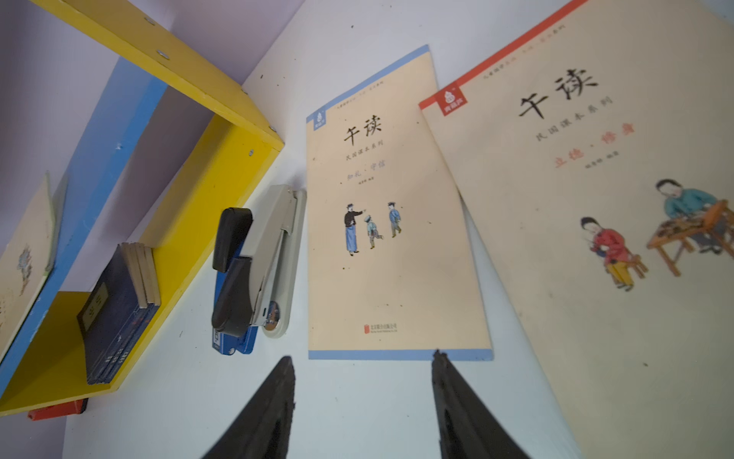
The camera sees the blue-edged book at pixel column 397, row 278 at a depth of 21.0 cm.
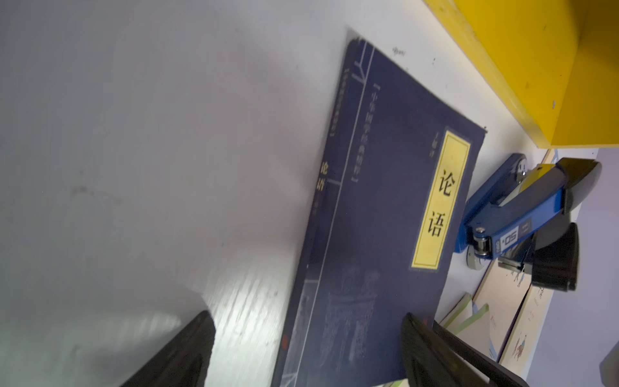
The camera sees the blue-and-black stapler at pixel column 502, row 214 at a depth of 18.5 cm.
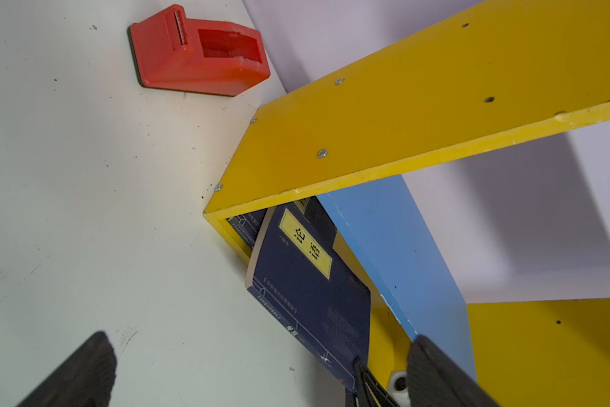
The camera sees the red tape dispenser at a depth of 35.4 cm.
